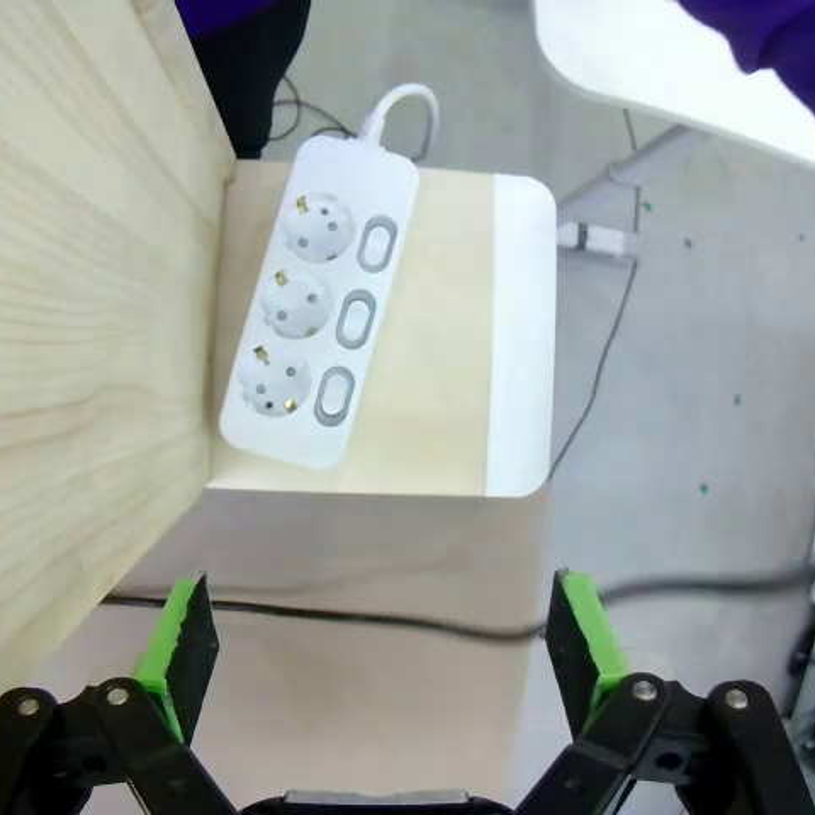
estimated width of the white power strip located at (313, 308):
6.7 cm
the white power strip located at (313, 308) major axis length:
17.8 cm
the board located at (442, 323)–the white power strip located at (313, 308) distance:
8.5 cm
